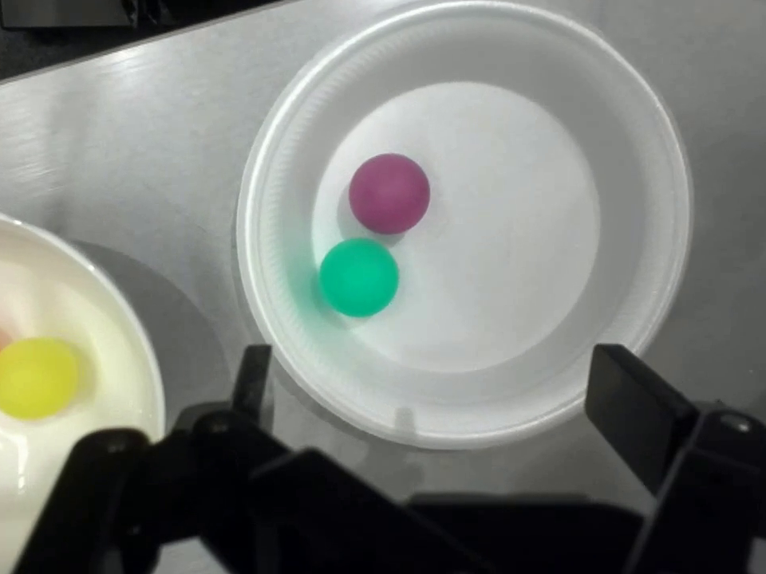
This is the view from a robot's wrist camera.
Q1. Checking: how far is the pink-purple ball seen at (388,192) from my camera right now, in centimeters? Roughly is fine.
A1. approximately 28 cm

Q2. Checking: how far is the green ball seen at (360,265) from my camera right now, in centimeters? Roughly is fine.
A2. approximately 29 cm

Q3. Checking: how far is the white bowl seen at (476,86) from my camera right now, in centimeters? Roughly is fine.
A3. approximately 30 cm

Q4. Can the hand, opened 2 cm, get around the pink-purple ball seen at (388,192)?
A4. no

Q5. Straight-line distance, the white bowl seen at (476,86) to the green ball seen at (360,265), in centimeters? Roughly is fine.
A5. approximately 11 cm

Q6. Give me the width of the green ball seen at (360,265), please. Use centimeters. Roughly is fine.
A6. approximately 4 cm

